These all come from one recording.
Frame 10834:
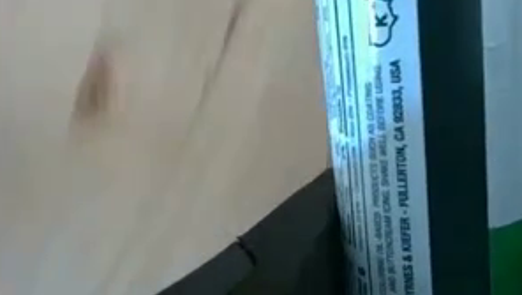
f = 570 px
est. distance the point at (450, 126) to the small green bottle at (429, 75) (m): 0.007
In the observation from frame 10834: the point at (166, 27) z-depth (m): 0.144
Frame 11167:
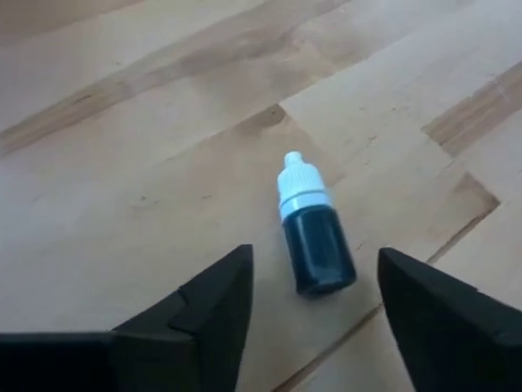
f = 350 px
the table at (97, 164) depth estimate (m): 0.130
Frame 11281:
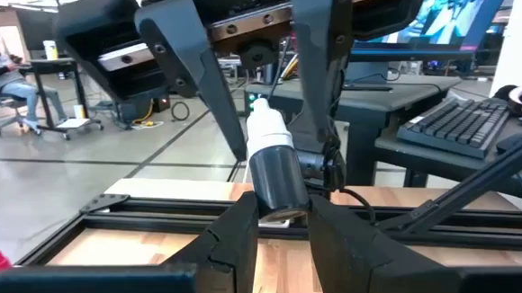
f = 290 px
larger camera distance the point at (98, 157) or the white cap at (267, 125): point at (98, 157)
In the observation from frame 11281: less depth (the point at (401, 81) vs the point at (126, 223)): point at (126, 223)
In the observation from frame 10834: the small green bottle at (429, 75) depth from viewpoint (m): 0.067
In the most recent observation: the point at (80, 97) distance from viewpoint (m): 3.887
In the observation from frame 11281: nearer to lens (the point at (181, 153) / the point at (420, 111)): point at (420, 111)
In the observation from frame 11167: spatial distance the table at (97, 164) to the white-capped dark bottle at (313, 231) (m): 0.082
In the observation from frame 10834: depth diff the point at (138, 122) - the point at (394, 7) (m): 0.084
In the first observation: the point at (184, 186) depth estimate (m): 0.150
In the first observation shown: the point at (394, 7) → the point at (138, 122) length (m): 0.096
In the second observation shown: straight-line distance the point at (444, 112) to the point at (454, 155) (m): 0.023
